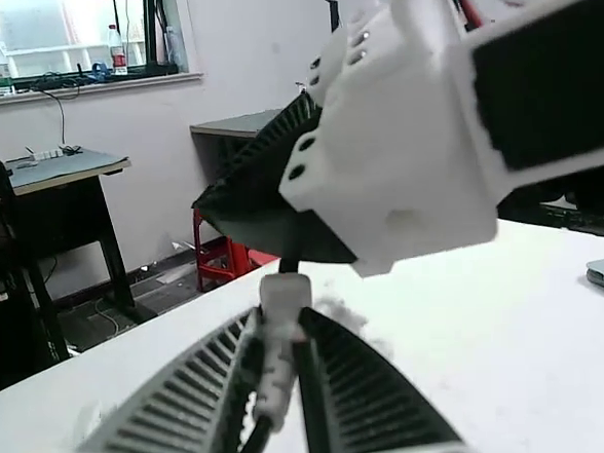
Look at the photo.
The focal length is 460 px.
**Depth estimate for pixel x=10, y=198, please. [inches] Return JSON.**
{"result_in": 42.5}

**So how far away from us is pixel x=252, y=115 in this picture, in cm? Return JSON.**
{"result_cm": 234.4}

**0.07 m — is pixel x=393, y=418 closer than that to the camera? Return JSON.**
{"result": false}

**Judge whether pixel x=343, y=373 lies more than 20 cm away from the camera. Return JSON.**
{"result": false}

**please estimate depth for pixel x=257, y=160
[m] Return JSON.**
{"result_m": 0.158}

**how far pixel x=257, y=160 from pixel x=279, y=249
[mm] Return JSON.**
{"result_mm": 31}

